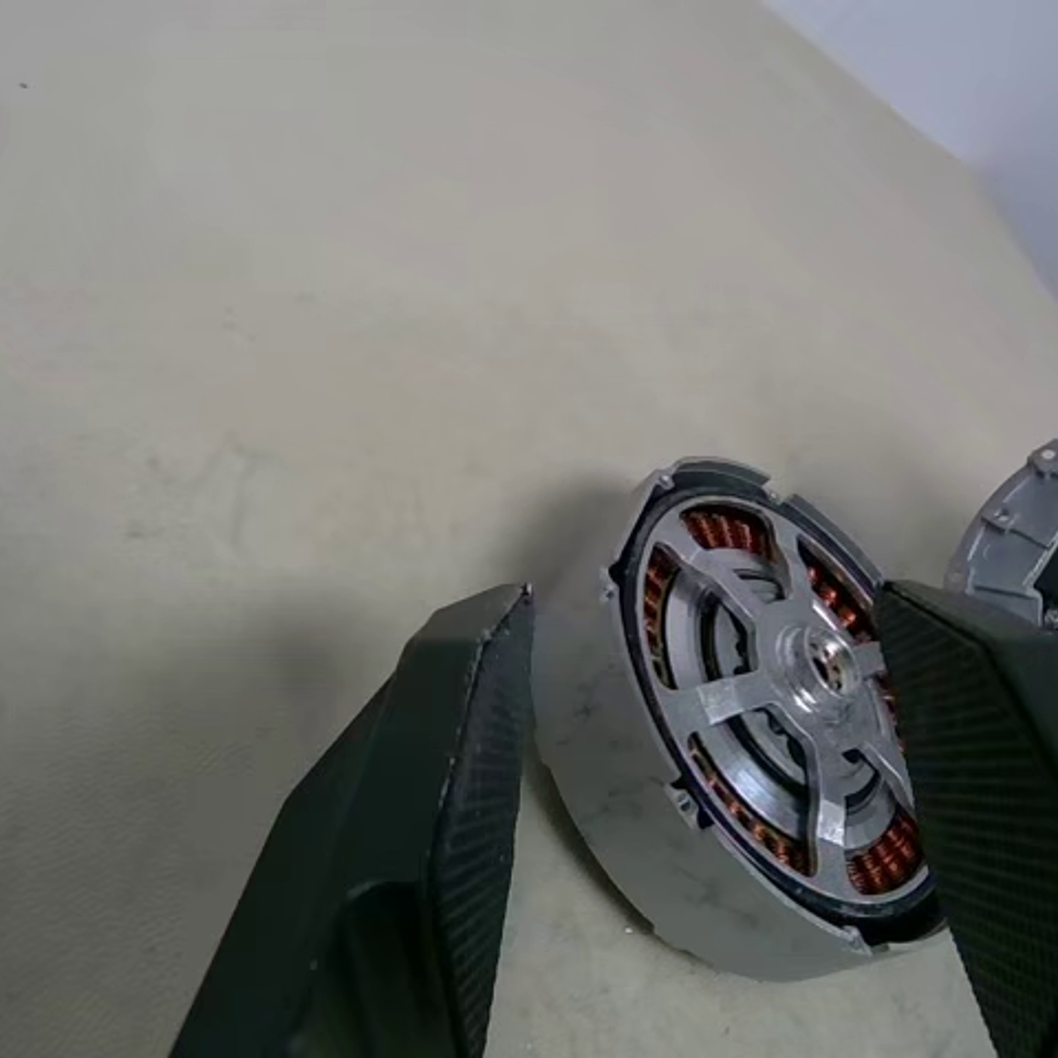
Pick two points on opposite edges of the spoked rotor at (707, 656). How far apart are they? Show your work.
Real size ≈ 8.1 cm
Edge pixels: (672, 465), (767, 979)
Apparent size = √((767 - 672)² + (979 - 465)²) = 523 px
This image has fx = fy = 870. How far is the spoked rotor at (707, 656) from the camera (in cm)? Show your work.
Depth = focal length × real size / apparent size = 870 × 8.1 / 523 = 13.5 cm
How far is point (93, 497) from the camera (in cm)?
11.3
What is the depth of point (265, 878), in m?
0.062
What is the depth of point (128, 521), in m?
0.114
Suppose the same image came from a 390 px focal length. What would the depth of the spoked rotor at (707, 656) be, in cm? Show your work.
Depth = focal length × real size / apparent size = 390 × 8.1 / 523 = 6.0 cm
